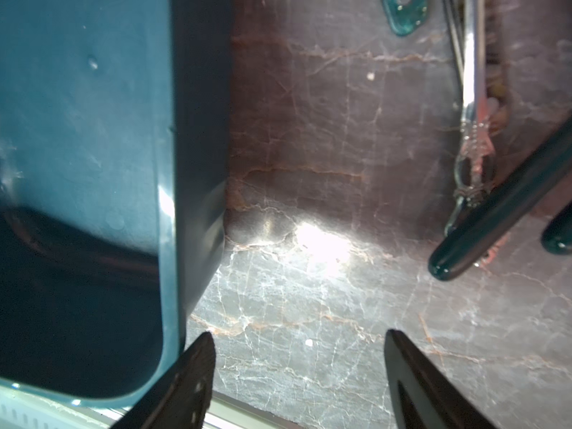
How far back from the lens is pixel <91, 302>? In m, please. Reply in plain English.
Looks like 0.137 m.
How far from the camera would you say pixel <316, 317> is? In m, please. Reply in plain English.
0.151 m.
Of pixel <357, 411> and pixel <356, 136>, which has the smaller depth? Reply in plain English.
That would be pixel <356, 136>.
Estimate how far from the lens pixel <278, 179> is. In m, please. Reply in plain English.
It's 0.126 m away.
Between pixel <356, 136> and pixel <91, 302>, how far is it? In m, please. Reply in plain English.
That's roughly 0.161 m.
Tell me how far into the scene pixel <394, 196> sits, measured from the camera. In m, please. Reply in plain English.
0.118 m from the camera.
